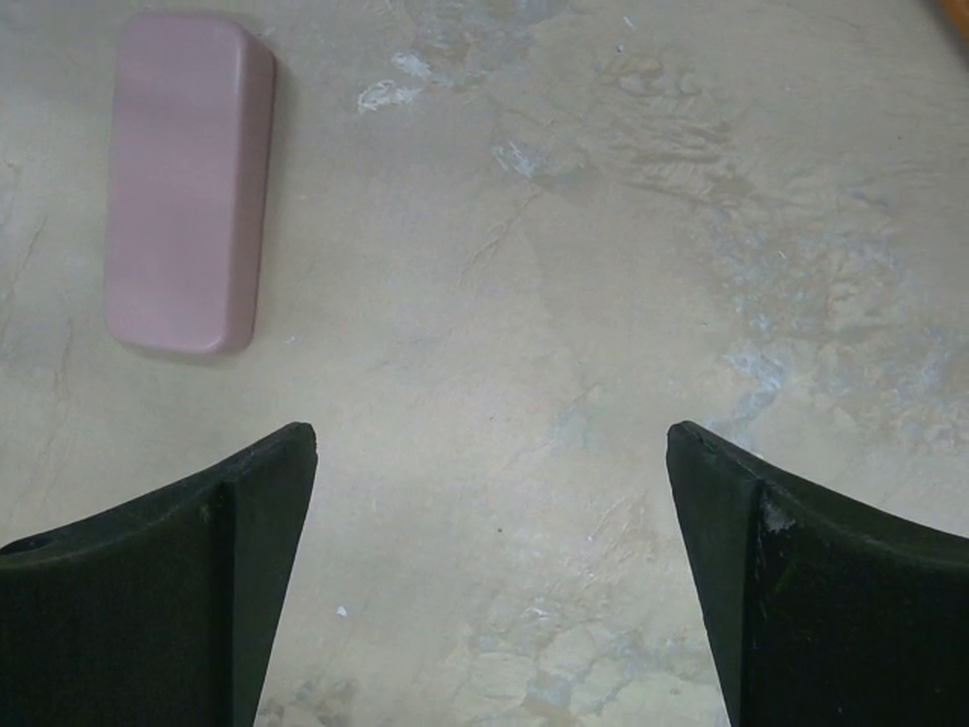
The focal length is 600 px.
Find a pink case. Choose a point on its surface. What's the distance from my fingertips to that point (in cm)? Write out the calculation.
Where the fingertips would meet: pixel (490, 434), depth ≈ 15.0 cm
Pink case: pixel (193, 84), depth ≈ 28.2 cm
Ahead = object depth − fingertip depth = 28.2 − 15.0 = 13.2 cm
Right of the fingertips ≈ -14.4 cm
Down from the fingertips ≈ -15.4 cm
Distance = √(ahead² + right² + down²) = √(13.2² + (-14.4)² + (-15.4)²) = 24.9 cm
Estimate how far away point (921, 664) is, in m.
0.06
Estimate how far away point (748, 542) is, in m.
0.10
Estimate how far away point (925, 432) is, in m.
0.29
